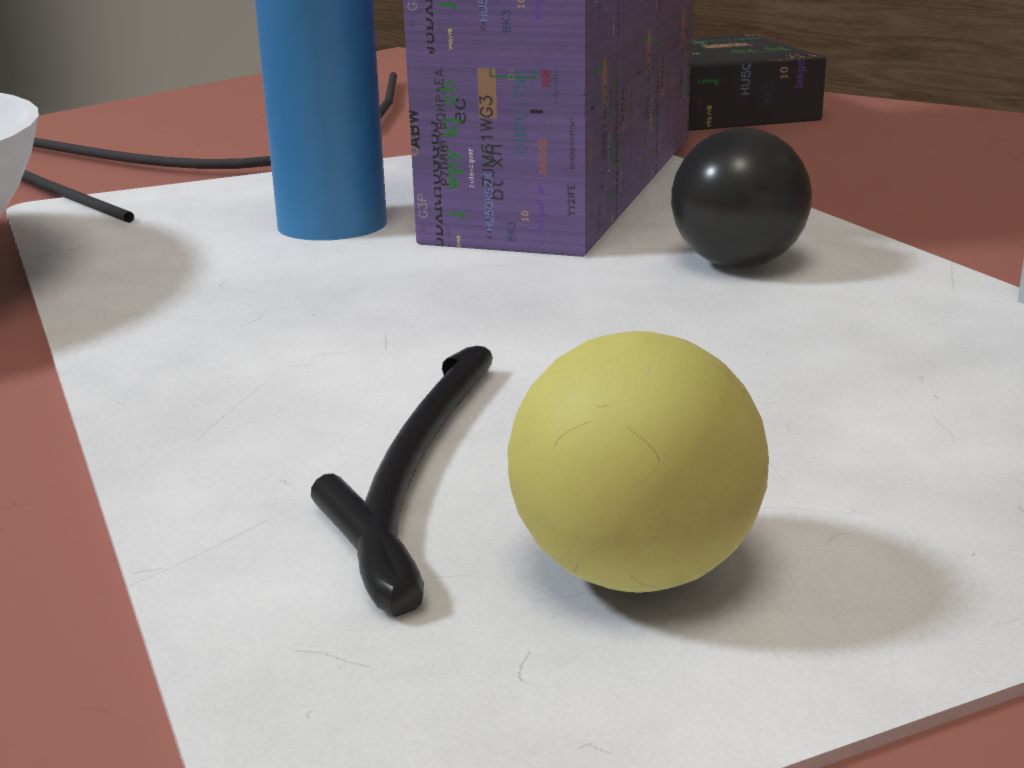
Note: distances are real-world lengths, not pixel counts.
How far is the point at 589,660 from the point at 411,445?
72mm

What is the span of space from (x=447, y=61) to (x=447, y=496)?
0.172 metres

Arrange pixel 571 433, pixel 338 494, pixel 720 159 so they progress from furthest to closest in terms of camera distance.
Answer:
pixel 720 159, pixel 338 494, pixel 571 433

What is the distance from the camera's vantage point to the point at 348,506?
229mm

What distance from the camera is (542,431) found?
0.645ft

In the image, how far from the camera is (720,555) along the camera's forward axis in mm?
200

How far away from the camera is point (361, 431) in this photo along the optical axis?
27.3 centimetres

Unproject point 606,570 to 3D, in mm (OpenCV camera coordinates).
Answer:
(15, 29, 197)

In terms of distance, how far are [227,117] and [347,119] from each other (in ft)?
0.763

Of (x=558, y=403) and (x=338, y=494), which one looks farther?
(x=338, y=494)

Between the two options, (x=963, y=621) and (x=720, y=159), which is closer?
(x=963, y=621)

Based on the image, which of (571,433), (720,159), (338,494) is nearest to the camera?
(571,433)

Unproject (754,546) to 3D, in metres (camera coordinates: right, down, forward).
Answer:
(0.043, 0.029, 0.225)

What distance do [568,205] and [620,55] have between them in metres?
0.057

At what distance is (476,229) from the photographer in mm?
389

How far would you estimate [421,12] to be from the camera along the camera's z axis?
1.209 ft

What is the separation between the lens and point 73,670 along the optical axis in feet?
0.656

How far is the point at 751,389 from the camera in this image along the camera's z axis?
28.9 cm

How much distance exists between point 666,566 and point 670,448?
0.020m

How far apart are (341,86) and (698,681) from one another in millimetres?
253

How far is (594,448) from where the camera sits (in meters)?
0.190

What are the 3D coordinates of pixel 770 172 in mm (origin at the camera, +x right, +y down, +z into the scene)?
(70, -58, 346)
